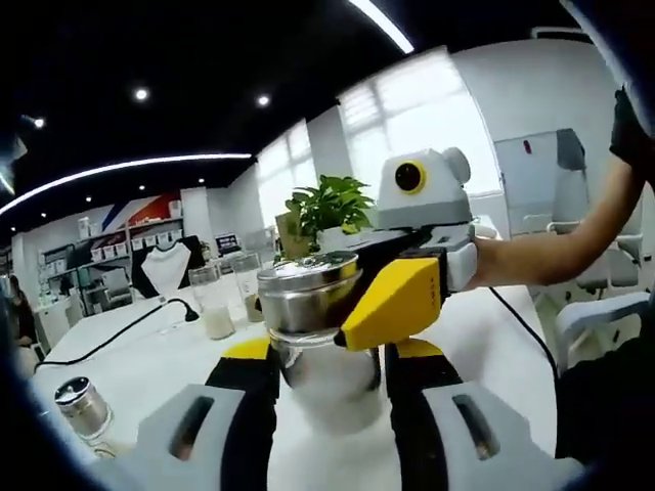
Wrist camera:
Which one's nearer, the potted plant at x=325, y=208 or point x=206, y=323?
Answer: point x=206, y=323
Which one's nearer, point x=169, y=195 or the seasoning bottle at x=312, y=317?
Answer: the seasoning bottle at x=312, y=317
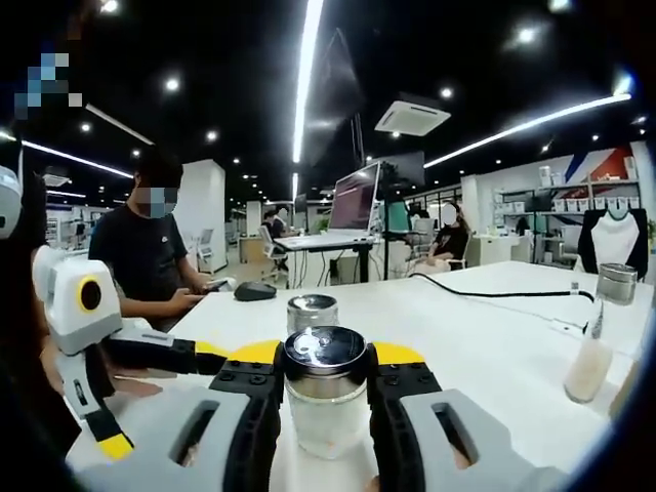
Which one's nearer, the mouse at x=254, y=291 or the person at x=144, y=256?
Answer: the mouse
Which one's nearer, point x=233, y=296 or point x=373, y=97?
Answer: point x=233, y=296
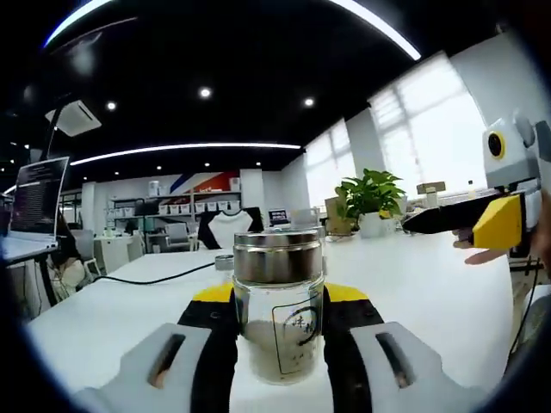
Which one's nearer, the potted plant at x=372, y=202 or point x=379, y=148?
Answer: the potted plant at x=372, y=202
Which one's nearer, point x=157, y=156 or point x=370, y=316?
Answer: point x=370, y=316
